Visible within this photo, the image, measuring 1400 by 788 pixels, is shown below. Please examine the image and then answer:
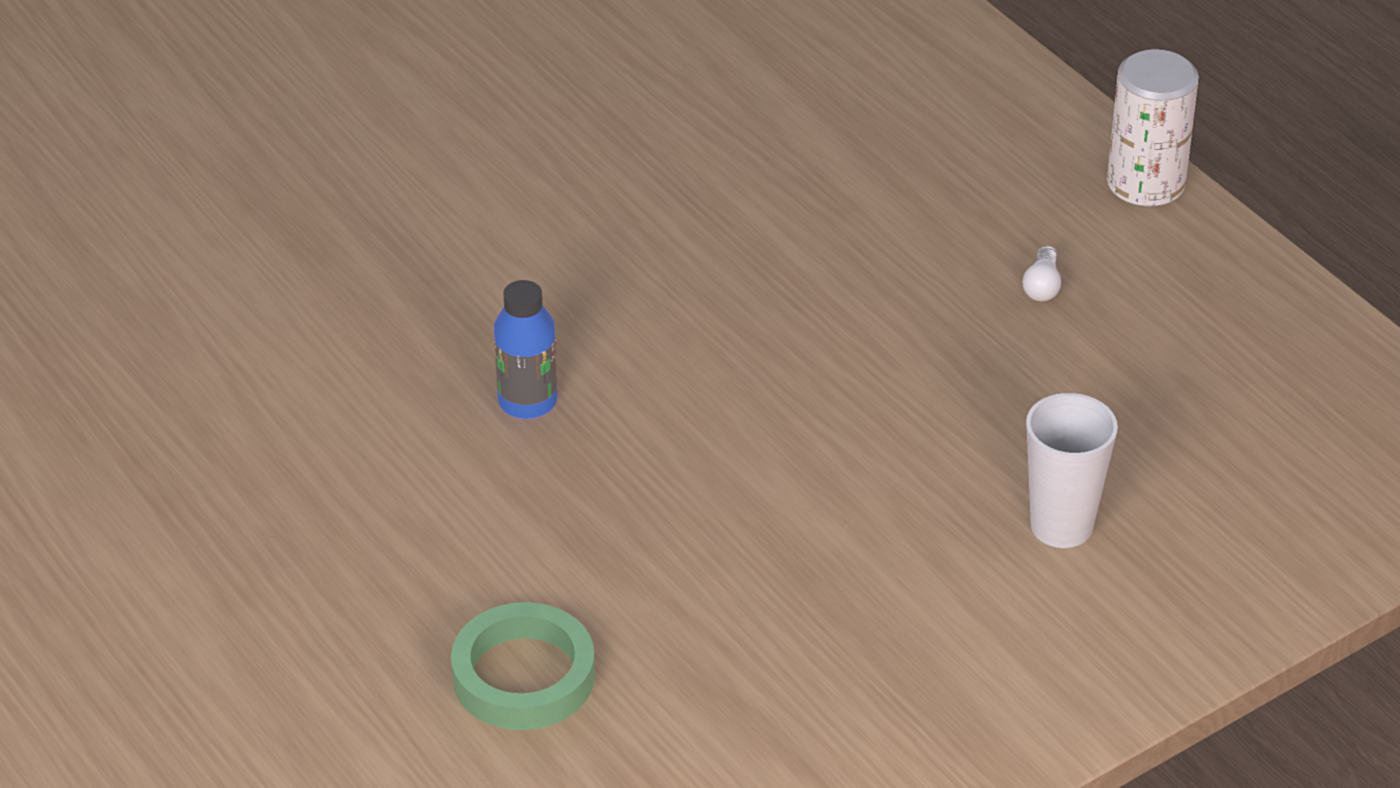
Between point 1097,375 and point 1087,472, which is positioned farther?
point 1097,375

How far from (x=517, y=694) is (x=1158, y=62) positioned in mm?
802

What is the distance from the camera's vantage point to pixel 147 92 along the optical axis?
120.51 inches

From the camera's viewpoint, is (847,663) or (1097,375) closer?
(847,663)

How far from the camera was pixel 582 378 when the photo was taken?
279.3 centimetres

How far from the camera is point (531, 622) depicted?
2575 mm

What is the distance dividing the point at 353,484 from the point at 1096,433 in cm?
57.2

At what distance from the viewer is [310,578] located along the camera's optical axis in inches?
103.63

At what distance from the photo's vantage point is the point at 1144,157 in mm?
2906

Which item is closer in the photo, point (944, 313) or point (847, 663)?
point (847, 663)

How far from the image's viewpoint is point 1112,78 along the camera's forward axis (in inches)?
168.81

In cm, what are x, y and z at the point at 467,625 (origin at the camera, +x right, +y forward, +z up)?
(-17.0, 256.4, -17.0)

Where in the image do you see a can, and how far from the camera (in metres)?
(1152, 127), 2.884 metres

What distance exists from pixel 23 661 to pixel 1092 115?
105.4 centimetres

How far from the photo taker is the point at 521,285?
270.6 centimetres

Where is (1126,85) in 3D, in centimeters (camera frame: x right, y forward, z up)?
(35.0, 287.5, 25.3)

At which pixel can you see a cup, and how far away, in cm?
(1067, 465), 258.3 cm

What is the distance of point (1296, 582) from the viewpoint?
2629mm

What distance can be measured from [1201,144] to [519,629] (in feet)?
6.021
